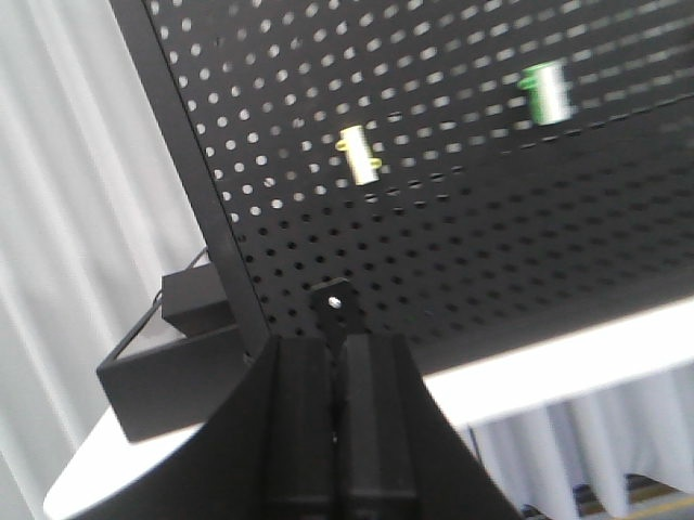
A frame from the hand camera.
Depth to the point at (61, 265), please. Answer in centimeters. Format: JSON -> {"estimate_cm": 112}
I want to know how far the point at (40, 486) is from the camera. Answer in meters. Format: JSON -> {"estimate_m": 1.22}
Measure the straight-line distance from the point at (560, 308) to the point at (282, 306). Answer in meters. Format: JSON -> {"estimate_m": 0.20}
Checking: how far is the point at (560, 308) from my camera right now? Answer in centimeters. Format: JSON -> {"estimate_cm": 39}
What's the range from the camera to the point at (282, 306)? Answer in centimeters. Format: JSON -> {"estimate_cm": 39}
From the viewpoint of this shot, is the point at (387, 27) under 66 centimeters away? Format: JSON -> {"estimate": true}
